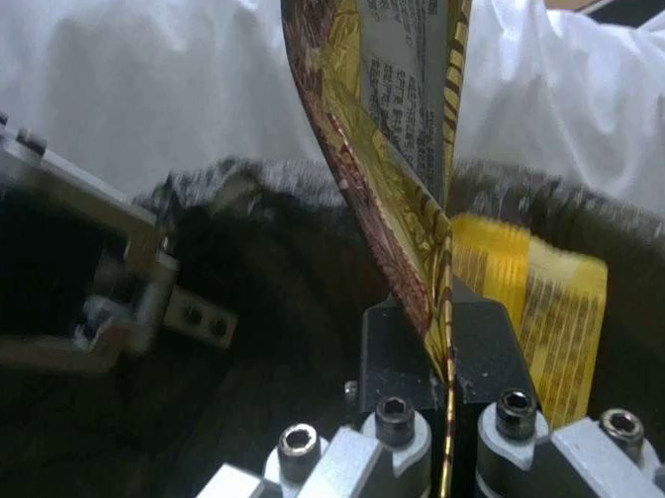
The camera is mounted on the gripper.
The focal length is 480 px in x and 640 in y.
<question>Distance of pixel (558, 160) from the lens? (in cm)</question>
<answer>Its depth is about 38.0 cm.</answer>
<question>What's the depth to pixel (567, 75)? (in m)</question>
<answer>0.395 m, roughly.</answer>
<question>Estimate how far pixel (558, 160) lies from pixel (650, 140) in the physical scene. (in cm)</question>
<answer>Roughly 8.3 cm.</answer>
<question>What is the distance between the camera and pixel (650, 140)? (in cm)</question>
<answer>Pixel (650, 140) sits about 38.0 cm away.</answer>
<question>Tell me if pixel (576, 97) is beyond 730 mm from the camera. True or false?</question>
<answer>false</answer>
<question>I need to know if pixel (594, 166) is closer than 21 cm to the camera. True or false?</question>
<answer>false</answer>
